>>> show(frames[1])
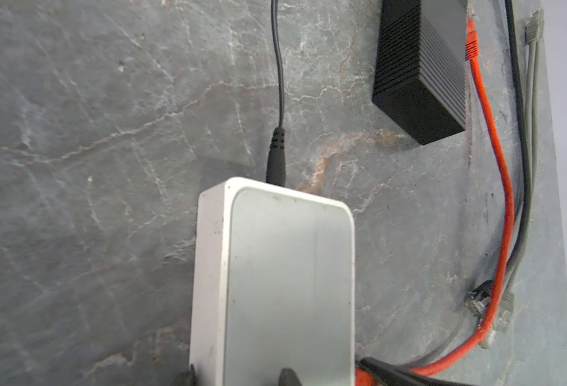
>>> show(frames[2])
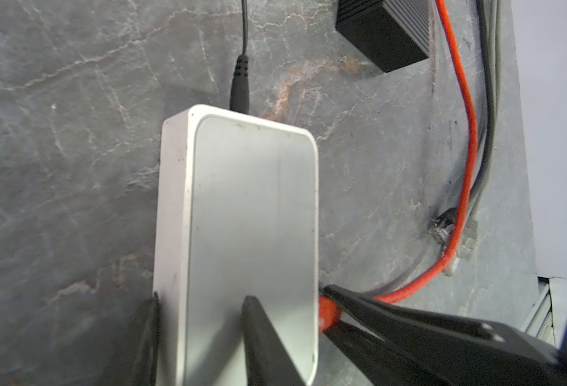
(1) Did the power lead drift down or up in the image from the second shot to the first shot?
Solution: down
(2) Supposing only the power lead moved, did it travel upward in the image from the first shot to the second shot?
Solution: yes
